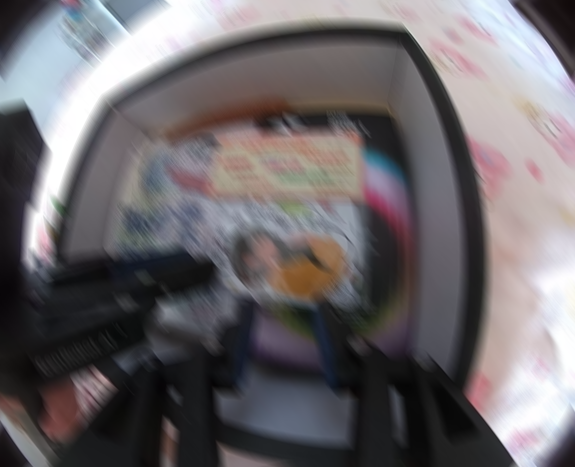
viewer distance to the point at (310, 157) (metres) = 0.138
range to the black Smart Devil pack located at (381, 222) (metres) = 0.123
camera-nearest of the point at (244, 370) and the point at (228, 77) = point at (244, 370)
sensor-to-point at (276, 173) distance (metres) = 0.143
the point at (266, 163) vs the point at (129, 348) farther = point at (266, 163)
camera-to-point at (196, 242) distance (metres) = 0.152
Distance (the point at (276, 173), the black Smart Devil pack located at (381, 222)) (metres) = 0.075
